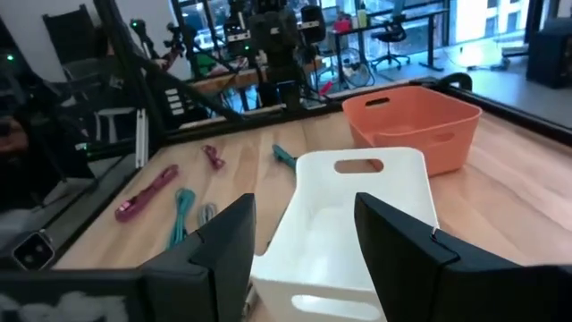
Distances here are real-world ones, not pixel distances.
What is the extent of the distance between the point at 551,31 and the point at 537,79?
441 mm

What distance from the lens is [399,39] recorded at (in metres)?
4.391

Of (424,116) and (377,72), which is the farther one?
(377,72)

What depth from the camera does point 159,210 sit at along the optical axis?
1.519 ft

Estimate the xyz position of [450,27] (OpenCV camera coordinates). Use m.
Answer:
(2.456, -1.974, 4.316)

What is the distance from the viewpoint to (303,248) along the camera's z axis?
1.054 ft

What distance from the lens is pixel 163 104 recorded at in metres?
0.749

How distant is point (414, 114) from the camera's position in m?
0.549

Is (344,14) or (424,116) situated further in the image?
(344,14)

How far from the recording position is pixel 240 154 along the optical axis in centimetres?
61.3

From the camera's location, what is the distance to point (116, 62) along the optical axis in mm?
696

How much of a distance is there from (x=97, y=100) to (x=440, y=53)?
4.908m

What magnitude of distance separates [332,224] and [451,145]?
188 mm

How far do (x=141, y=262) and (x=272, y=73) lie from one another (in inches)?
19.00

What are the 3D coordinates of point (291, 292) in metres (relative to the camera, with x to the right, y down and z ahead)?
(0.004, 0.090, 0.197)

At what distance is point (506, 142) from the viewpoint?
44.3 centimetres

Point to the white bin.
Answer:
[348,223]

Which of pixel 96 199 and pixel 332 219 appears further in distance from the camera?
pixel 96 199
